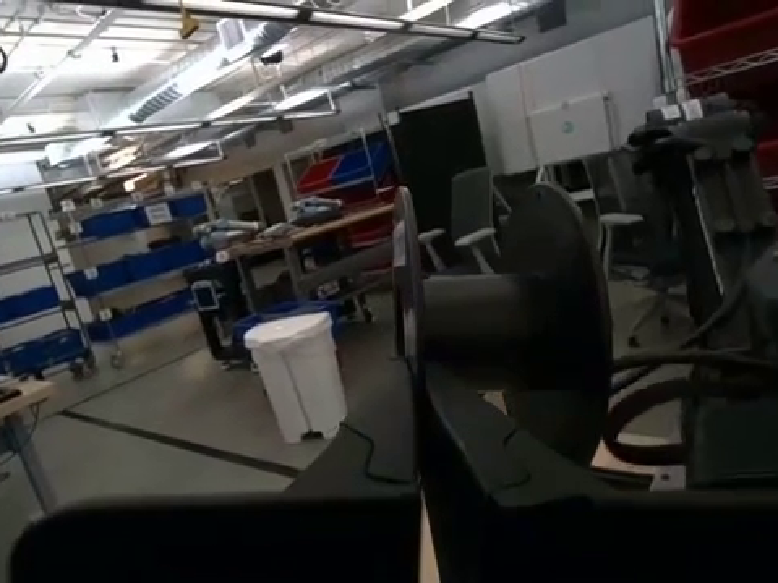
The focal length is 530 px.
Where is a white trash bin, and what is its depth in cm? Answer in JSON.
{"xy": [289, 342], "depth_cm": 255.3}
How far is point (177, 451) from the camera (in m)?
2.978
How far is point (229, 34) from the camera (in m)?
4.550
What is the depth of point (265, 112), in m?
5.950
